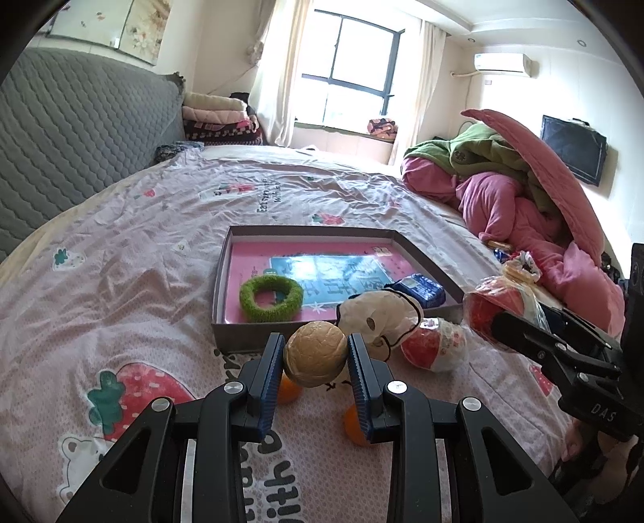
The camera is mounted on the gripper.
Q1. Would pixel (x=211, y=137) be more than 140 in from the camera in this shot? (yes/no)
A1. no

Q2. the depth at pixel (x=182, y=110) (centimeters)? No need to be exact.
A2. 132 cm

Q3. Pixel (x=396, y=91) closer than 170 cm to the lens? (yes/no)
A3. no

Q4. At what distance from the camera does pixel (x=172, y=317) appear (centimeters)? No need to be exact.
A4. 24 cm

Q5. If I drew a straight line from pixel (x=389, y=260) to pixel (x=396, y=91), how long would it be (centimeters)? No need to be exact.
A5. 361 cm

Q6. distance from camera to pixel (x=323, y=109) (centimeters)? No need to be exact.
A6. 293 cm

